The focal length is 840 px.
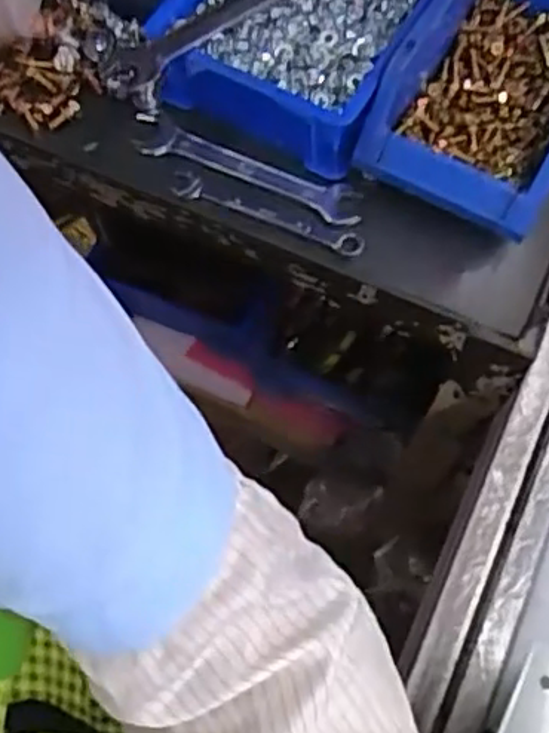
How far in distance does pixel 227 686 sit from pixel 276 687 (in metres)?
0.02

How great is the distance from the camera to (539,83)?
0.53 metres

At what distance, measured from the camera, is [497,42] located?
53.4cm

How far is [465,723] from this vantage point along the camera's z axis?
431 mm

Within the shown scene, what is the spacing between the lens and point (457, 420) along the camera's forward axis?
23.86 inches

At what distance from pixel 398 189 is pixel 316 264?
68 millimetres

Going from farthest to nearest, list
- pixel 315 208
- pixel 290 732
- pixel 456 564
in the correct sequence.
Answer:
1. pixel 315 208
2. pixel 456 564
3. pixel 290 732

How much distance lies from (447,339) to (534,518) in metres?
0.11

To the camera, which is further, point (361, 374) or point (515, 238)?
point (361, 374)

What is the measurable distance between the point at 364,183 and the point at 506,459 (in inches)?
7.24

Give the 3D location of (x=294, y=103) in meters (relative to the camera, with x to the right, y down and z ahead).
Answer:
(0.012, -0.154, 0.484)

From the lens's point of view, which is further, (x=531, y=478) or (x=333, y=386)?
(x=333, y=386)

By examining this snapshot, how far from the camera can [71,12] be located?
56.4cm

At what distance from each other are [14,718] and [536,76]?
0.49 metres

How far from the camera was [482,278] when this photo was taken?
0.51 meters

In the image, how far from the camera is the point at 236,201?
522 mm

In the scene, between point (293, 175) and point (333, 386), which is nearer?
point (293, 175)

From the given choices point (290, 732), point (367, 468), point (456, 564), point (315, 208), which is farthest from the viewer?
point (367, 468)

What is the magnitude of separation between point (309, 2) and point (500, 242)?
194 mm

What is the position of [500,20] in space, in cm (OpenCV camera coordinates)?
(14.5, -22.3, 53.3)

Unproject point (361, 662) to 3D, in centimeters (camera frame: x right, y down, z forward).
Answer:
(3.1, 10.6, 31.5)

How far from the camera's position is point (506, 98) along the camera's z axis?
0.53 m

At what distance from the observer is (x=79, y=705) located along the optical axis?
1.645 ft
